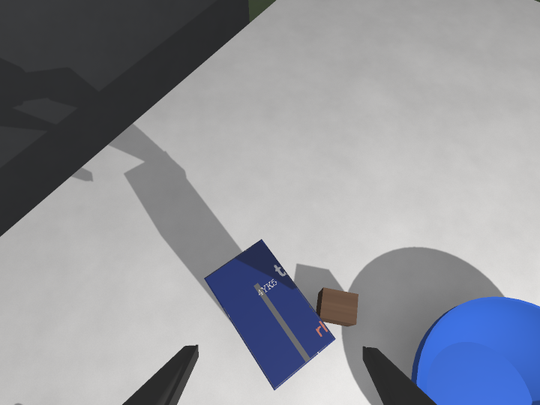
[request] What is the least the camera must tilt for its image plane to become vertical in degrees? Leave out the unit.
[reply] 65
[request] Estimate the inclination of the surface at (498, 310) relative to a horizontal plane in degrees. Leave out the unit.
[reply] 68
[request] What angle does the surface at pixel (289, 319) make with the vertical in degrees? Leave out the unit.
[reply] 90
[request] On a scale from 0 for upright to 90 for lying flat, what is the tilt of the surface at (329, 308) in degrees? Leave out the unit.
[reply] 90
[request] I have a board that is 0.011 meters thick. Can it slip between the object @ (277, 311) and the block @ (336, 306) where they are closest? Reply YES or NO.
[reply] YES.
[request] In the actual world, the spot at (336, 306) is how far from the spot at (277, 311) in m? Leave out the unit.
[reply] 0.104
